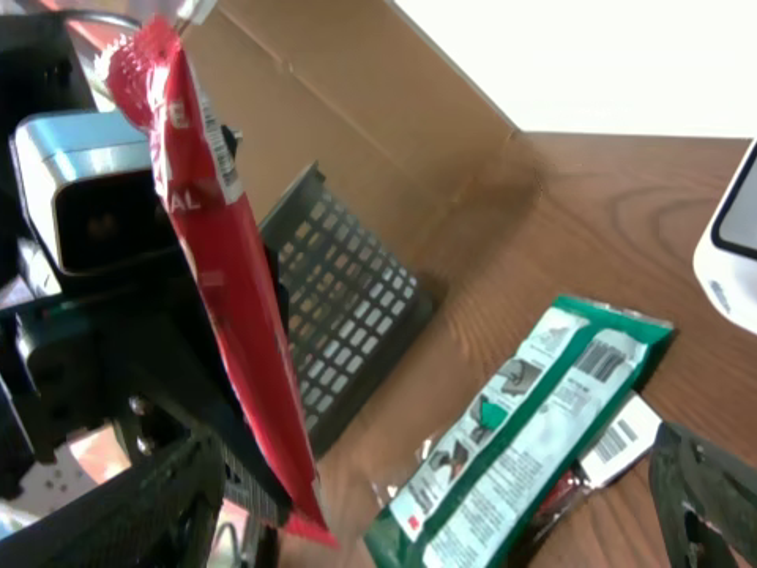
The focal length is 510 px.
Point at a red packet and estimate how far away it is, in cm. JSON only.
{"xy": [153, 85], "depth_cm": 10.7}
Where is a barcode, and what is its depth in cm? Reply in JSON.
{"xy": [601, 357], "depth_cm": 41.1}
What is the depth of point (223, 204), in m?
0.114
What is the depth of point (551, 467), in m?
0.374
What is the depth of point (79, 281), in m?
0.159
